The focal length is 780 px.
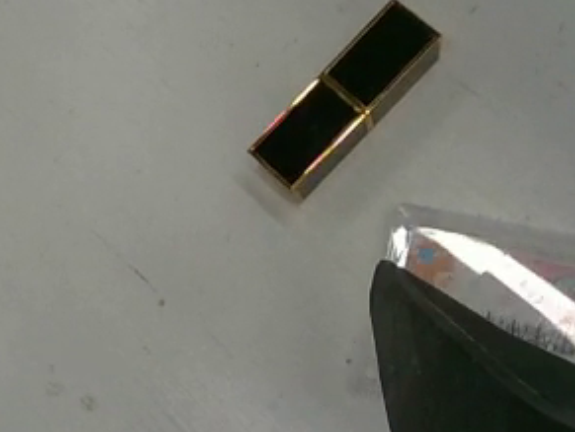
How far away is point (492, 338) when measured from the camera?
10.9 centimetres

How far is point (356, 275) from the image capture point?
282mm

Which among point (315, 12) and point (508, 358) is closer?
point (508, 358)

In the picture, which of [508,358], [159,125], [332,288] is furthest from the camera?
[159,125]

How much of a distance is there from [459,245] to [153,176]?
4.60 inches

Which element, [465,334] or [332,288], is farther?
[332,288]

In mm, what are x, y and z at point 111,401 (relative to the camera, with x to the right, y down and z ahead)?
(-67, 71, 290)

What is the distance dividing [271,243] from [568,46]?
0.125 meters

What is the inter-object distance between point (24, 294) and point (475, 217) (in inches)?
6.87

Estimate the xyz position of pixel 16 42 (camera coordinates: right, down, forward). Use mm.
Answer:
(-116, -75, 320)

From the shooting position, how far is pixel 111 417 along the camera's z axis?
289 millimetres

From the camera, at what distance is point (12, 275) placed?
0.304 metres

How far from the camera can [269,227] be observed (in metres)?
0.290

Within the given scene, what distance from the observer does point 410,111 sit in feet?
0.943

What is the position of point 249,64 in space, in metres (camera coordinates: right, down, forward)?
(-0.015, -0.059, 0.301)

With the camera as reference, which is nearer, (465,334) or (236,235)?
(465,334)

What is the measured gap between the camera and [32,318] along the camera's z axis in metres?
0.300

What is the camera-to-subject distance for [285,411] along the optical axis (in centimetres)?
27.9

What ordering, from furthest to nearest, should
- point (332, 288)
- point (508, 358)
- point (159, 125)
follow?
point (159, 125), point (332, 288), point (508, 358)

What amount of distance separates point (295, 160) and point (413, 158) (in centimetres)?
4.5

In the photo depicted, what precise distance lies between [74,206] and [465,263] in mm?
150

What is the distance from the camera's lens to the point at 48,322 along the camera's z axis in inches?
11.76

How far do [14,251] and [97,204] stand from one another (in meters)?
0.041
